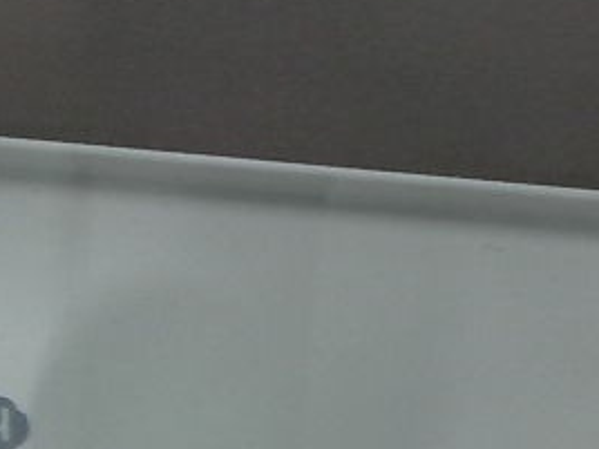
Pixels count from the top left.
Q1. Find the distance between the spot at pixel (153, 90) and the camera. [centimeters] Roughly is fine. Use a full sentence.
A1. The camera depth at the spot at pixel (153, 90) is 30 cm.

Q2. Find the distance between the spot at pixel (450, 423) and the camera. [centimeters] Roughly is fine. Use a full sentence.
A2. The camera depth at the spot at pixel (450, 423) is 30 cm.

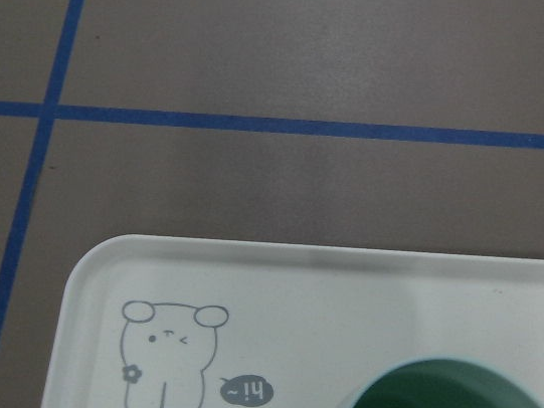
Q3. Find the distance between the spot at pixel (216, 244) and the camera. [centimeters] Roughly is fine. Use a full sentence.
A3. The camera depth at the spot at pixel (216, 244) is 27 cm.

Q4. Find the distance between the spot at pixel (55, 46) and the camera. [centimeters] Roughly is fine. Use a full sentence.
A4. The camera depth at the spot at pixel (55, 46) is 32 cm.

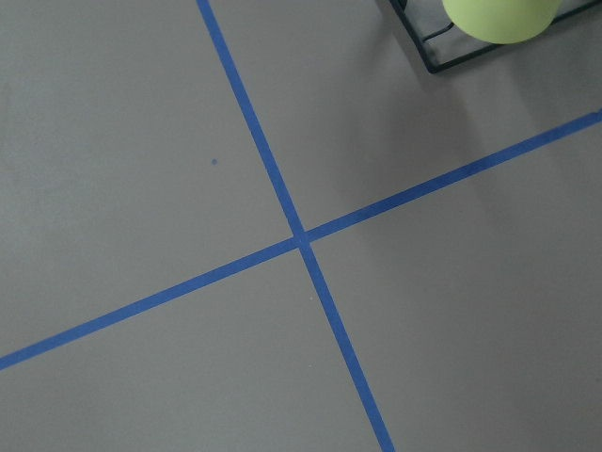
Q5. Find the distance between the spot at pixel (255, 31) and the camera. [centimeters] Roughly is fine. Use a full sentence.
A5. The camera depth at the spot at pixel (255, 31) is 39 cm.

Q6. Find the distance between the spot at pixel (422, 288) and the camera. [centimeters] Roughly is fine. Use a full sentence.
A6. The camera depth at the spot at pixel (422, 288) is 36 cm.

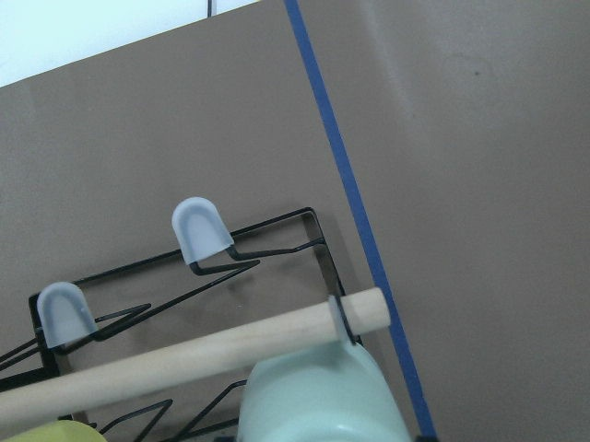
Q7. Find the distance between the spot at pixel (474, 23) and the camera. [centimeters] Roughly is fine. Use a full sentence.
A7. The camera depth at the spot at pixel (474, 23) is 34 cm.

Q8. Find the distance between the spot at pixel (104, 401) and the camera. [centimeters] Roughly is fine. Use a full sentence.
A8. The camera depth at the spot at pixel (104, 401) is 15 cm.

